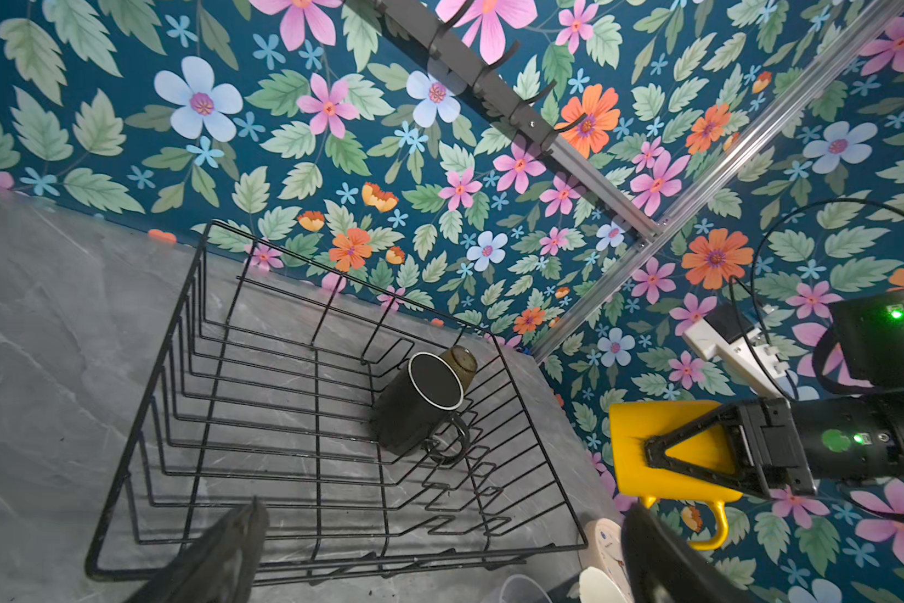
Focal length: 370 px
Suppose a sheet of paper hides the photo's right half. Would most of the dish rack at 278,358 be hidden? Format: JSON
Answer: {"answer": "no"}
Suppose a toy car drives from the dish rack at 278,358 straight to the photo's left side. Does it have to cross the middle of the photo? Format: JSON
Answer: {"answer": "no"}
